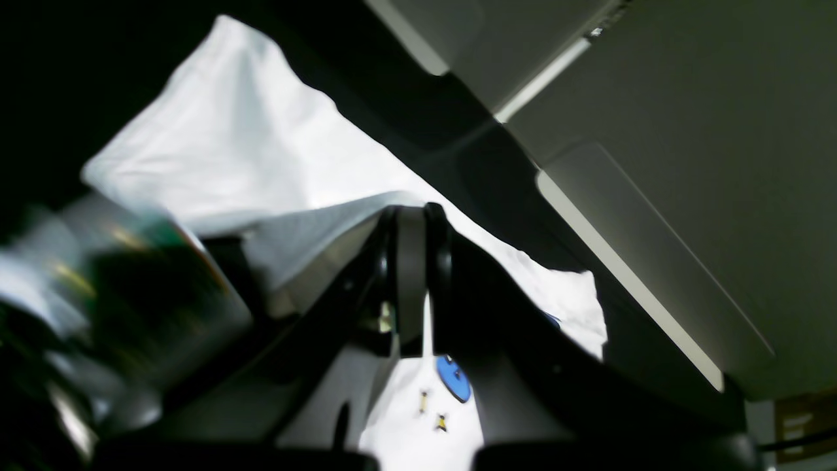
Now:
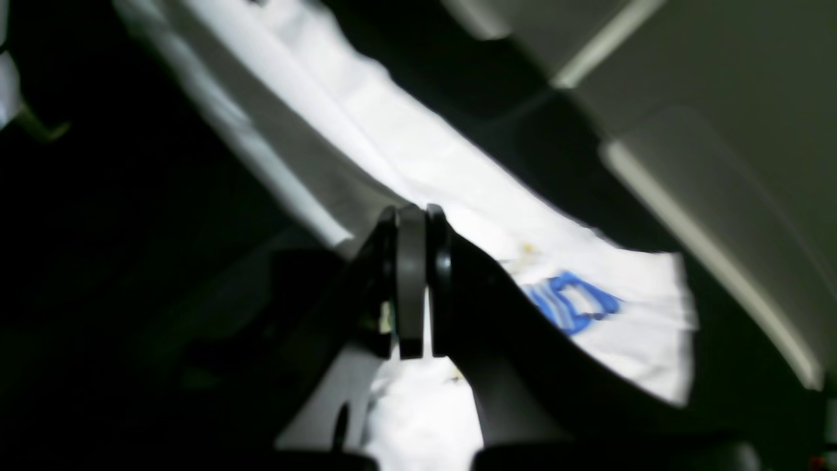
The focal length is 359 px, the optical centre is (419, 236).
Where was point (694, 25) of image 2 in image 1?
[604, 76]
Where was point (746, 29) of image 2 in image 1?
[644, 83]
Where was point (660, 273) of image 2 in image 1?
[586, 288]
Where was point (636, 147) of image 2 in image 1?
[560, 177]
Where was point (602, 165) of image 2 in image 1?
[533, 193]
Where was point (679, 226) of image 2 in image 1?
[597, 248]
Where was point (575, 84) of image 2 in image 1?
[508, 119]
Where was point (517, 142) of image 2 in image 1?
[459, 172]
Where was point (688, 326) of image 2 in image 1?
[609, 336]
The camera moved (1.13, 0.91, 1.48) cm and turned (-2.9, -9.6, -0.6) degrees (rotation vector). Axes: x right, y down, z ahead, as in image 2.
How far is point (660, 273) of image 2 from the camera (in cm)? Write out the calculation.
Same point in image 1: (586, 288)
Lens distortion: small
Without the rotation = (586, 288) rotated by (2.9, 9.6, 0.6) degrees = (664, 276)
Disparity in x = 664 − 660 = 4 px, too small to triangulate
Depth ≈ 46.6 cm
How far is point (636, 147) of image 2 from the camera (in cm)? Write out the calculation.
Same point in image 1: (560, 177)
Lens distortion: small
Without the rotation = (560, 177) rotated by (2.9, 9.6, 0.6) degrees = (638, 154)
Disparity in y = 154 − 147 = 7 px, too small to triangulate
Depth ≈ 56.2 cm
